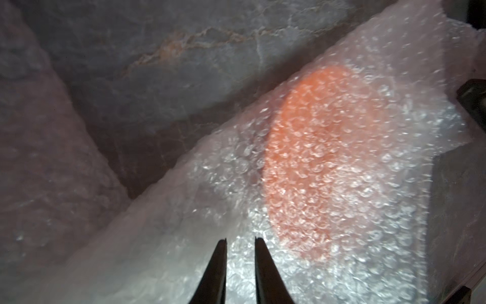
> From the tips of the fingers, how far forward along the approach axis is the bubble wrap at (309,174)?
Around 35 millimetres forward.
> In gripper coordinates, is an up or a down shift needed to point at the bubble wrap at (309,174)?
It's up in the gripper's frame.
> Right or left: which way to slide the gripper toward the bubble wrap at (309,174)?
Right, that's it.
